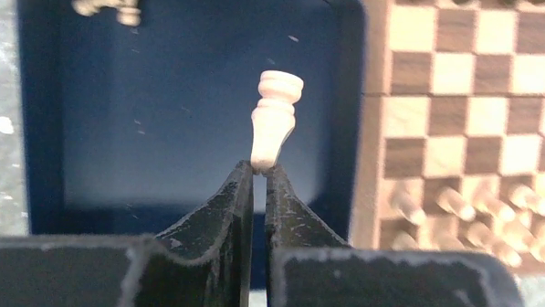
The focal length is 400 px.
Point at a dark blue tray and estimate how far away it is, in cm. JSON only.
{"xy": [141, 95], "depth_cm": 26.3}
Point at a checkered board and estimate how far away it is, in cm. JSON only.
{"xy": [526, 100], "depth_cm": 28.2}
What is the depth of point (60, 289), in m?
0.03
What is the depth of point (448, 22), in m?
0.26
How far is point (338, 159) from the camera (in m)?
0.27
